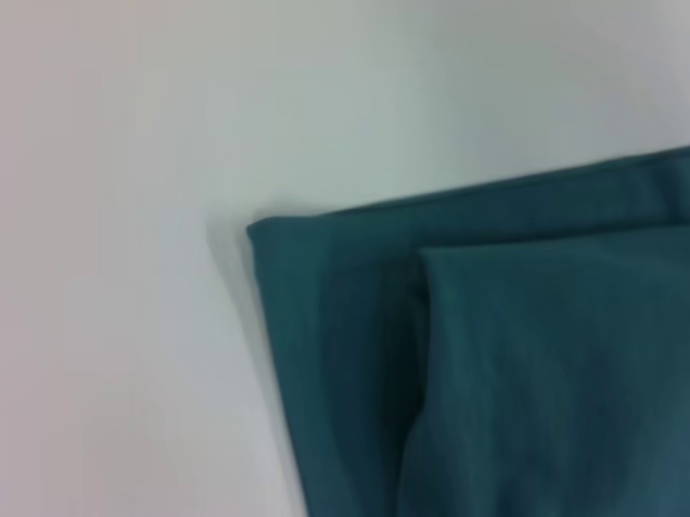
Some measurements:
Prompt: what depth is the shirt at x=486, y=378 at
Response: 21.5 cm

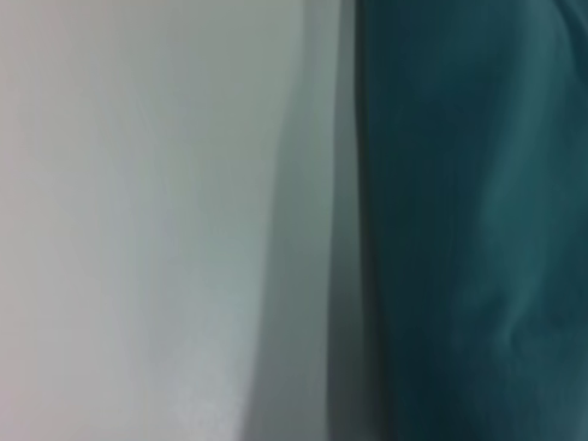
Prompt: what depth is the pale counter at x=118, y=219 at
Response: 14.5 cm

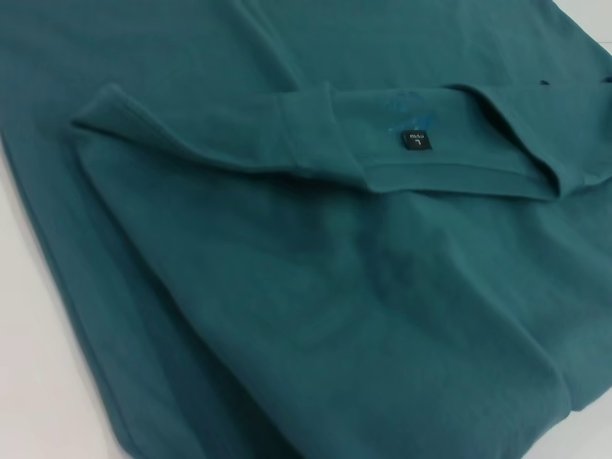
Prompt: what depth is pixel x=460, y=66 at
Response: 41.7 cm

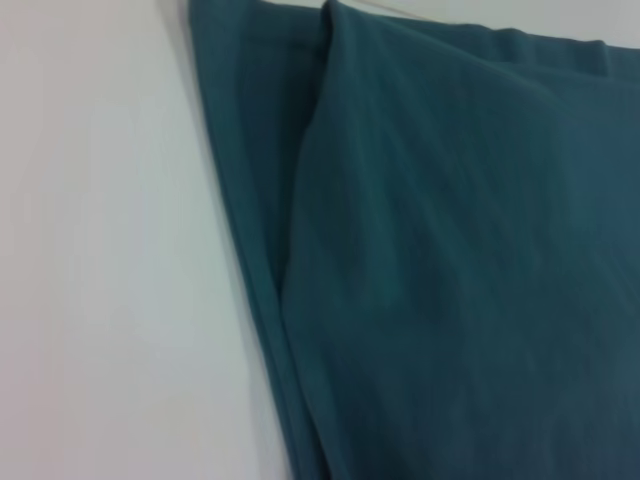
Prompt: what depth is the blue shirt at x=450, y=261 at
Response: 25.2 cm

